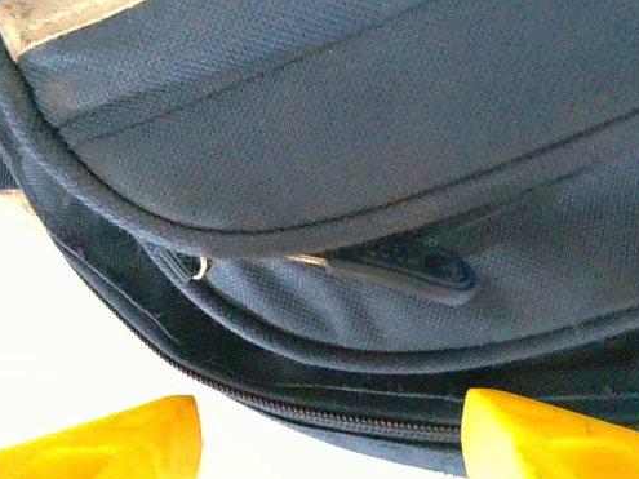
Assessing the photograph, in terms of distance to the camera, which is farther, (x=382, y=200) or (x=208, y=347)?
(x=208, y=347)

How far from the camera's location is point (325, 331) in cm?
10.2

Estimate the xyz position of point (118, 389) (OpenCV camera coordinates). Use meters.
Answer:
(-0.080, 0.060, 0.203)

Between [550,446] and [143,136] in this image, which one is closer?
[550,446]

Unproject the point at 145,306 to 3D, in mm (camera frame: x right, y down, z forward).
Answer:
(-41, 16, 118)

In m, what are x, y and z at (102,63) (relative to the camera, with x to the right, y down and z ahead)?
(-0.039, -0.032, 0.091)

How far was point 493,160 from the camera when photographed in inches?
3.24

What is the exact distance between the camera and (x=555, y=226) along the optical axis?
0.09 metres

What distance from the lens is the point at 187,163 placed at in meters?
0.09

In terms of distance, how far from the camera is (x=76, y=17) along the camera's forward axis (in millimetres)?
88

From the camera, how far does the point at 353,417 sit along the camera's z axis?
10.9 centimetres

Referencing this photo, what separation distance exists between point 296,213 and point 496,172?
3.5 cm

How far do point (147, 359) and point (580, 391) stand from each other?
0.523ft

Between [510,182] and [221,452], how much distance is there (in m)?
0.16

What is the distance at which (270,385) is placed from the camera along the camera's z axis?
0.12m

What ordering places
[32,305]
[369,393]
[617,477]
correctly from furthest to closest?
1. [32,305]
2. [369,393]
3. [617,477]

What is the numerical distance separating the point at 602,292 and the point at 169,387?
0.537ft

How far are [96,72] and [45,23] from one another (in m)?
0.01

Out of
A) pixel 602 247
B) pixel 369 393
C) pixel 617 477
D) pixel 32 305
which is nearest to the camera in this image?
pixel 617 477

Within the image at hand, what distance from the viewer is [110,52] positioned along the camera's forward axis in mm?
90

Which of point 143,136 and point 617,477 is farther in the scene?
point 143,136

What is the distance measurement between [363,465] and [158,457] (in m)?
0.14

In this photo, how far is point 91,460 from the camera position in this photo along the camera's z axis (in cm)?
7.2
